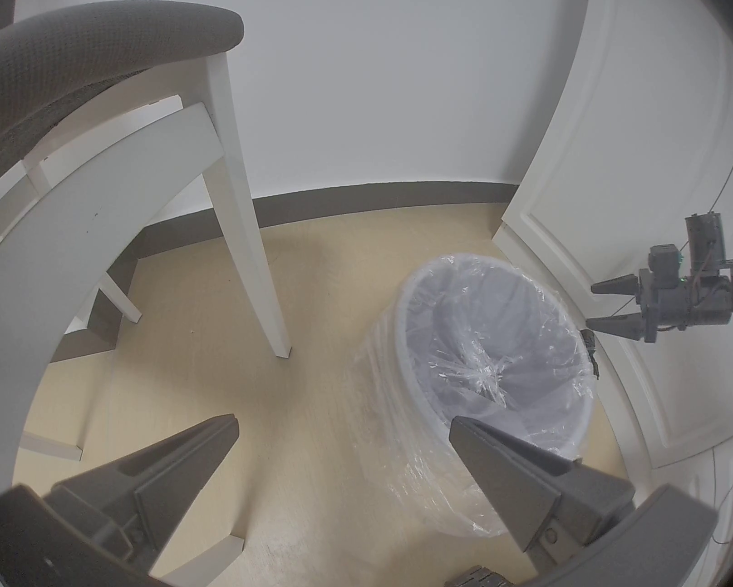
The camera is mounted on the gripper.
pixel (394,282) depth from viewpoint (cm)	54.9
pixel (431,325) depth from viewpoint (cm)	26.1
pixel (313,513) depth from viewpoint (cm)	25.5
